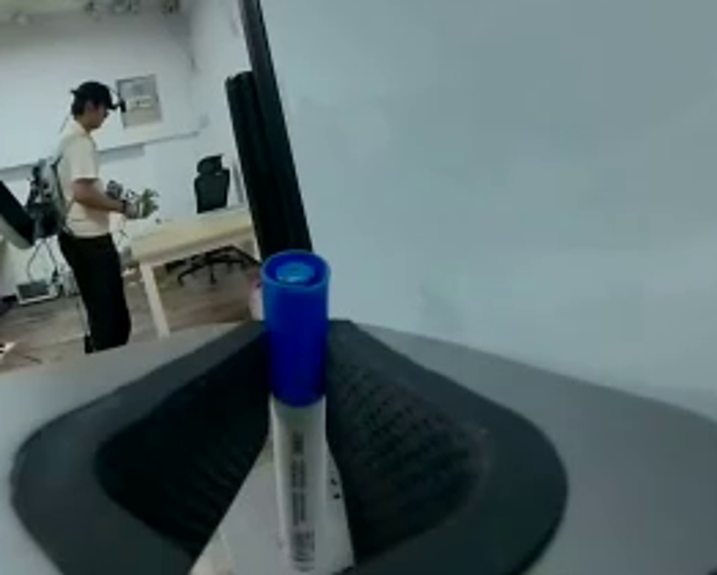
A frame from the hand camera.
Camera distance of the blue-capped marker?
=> 14.2 centimetres.
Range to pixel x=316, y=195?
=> 15.9 centimetres.
